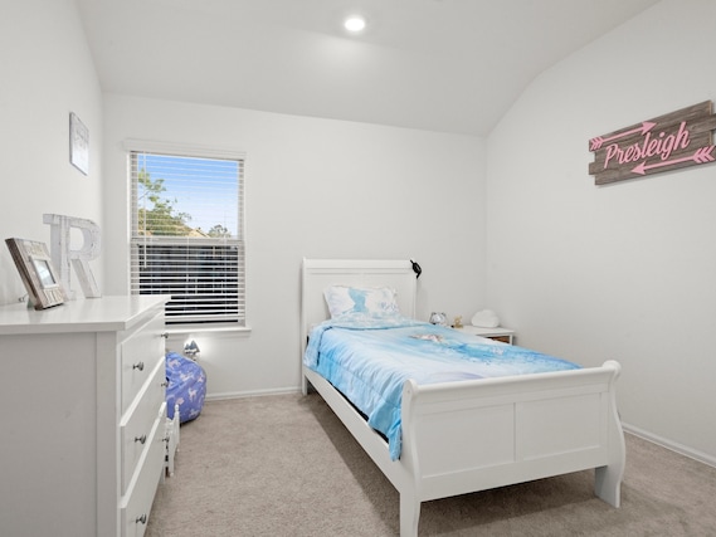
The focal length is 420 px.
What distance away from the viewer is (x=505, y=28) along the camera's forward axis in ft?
9.94

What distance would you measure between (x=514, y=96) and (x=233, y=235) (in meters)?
2.78

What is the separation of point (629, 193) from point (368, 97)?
6.85 feet

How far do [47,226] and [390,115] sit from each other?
281 centimetres

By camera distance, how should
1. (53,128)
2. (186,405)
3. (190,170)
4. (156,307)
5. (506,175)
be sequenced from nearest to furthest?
(156,307), (53,128), (186,405), (190,170), (506,175)

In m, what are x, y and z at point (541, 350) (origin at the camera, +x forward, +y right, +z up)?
(3.59, 1.54, -0.68)

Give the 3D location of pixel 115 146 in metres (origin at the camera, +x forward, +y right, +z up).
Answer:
(3.13, -1.84, 0.93)

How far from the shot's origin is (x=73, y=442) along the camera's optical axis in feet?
3.44

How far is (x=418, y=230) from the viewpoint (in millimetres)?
4044

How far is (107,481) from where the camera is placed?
1.07m

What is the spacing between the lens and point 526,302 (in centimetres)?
376

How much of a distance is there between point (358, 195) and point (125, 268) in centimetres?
201

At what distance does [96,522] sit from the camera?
1069 mm

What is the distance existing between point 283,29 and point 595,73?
88.6 inches

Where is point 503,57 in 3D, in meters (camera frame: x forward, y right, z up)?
(3.36, 1.15, 1.66)

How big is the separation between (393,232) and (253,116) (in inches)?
62.4

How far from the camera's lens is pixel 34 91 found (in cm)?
180

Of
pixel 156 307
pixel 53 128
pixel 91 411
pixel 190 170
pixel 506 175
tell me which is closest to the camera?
pixel 91 411

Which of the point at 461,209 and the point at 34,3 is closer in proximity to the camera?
the point at 34,3

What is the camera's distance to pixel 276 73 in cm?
320

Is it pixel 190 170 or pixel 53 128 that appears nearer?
pixel 53 128

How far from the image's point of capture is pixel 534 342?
145 inches

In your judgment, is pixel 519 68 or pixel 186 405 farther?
pixel 519 68
